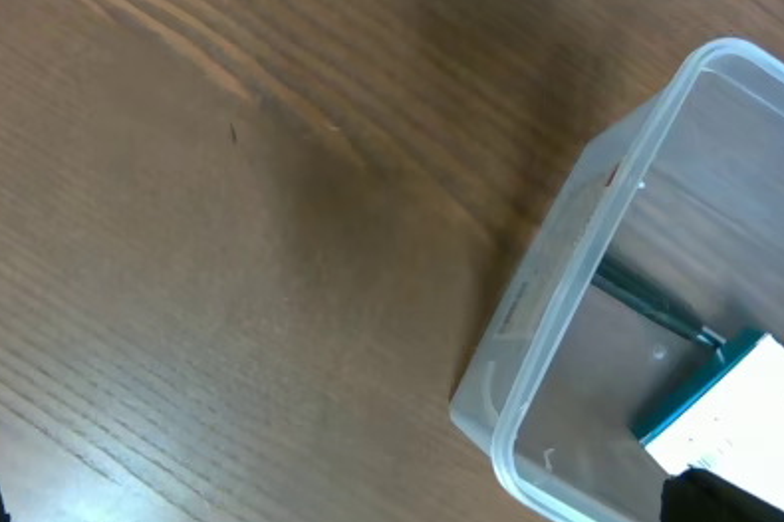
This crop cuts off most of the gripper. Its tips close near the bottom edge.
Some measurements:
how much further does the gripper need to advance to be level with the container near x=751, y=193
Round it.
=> Still 26 cm.
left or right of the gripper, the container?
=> Right!
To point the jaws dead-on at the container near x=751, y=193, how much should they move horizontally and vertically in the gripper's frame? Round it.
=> The gripper should go 21 cm to the right and 4 cm down.
